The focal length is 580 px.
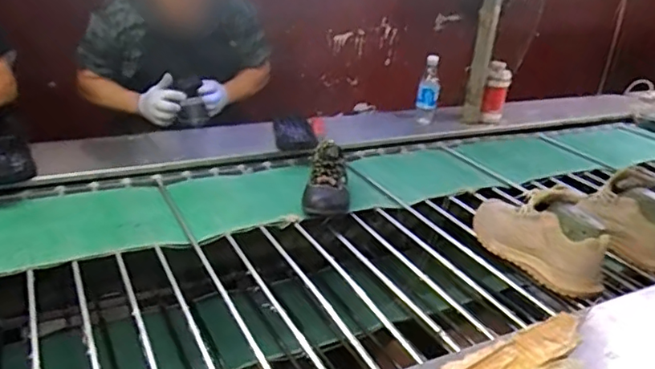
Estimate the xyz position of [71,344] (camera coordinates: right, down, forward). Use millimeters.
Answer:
(-570, 357, 1282)

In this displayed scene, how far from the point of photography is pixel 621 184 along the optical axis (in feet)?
3.811

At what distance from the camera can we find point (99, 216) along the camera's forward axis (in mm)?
1102

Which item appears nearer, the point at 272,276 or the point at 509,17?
the point at 272,276

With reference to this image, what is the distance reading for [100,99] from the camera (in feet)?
5.307

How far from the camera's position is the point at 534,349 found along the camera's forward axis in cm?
80.3

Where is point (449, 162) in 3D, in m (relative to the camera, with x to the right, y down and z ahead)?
(0.361, -0.066, 1.707)

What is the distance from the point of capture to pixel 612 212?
1.157 m

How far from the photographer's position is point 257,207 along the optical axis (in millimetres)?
1288

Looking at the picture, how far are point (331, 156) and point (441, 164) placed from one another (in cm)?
54.5

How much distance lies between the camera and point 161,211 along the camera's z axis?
124.2cm

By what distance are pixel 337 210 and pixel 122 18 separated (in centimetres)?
79.3

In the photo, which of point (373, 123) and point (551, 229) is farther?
point (373, 123)

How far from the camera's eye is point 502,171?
1.778 m

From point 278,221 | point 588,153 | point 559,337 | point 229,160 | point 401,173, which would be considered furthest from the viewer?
point 588,153

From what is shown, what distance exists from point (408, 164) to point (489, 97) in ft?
1.323

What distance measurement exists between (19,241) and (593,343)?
948 millimetres

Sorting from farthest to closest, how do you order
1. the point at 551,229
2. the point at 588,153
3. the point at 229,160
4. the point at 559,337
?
the point at 588,153 → the point at 229,160 → the point at 551,229 → the point at 559,337

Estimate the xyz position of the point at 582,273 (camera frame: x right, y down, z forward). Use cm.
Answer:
(43.6, 15.2, 98.3)

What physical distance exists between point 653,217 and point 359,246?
0.870m

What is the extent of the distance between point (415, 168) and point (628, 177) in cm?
60.1

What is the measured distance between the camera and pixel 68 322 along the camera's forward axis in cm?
126.3

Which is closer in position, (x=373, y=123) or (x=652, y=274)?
(x=652, y=274)
